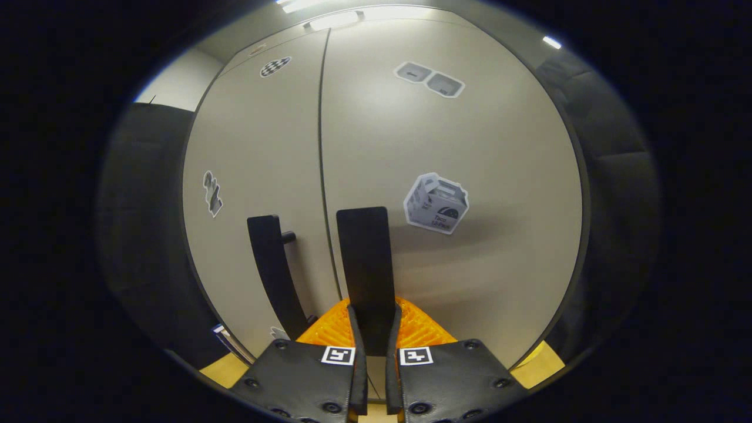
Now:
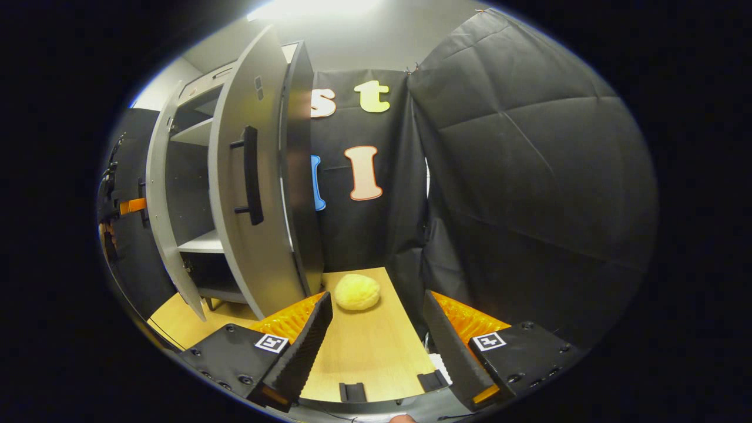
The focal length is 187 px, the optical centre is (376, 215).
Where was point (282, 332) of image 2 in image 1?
on the gripper
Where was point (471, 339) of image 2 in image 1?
on the gripper
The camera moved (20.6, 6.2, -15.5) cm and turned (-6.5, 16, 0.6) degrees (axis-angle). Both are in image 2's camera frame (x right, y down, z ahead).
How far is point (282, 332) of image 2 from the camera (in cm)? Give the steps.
Same point in image 1: it moves with the camera, so can't triangulate
Depth ≈ 7.6 cm
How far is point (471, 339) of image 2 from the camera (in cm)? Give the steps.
Same point in image 1: it moves with the camera, so can't triangulate
Depth ≈ 6.4 cm
